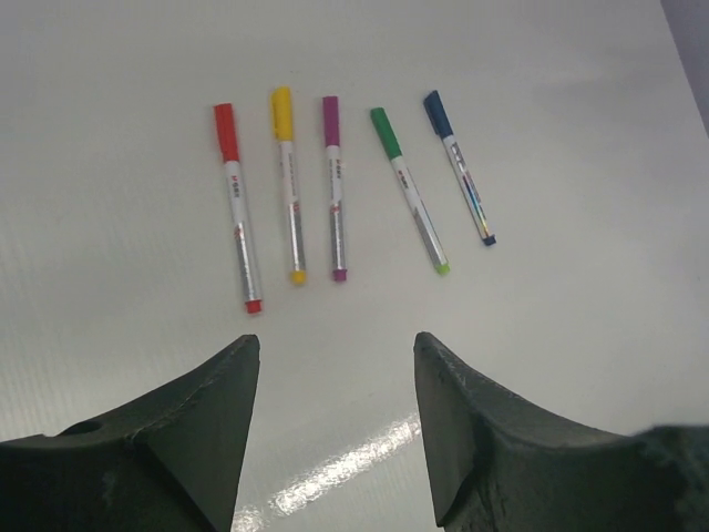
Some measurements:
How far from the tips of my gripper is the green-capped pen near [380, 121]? Approximately 239 millimetres.
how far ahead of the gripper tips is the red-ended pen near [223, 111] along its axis Approximately 188 millimetres.
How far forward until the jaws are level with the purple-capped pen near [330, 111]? Approximately 220 millimetres.
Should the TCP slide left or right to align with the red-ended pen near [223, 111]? Left.
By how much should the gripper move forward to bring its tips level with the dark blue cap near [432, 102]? Approximately 270 millimetres.
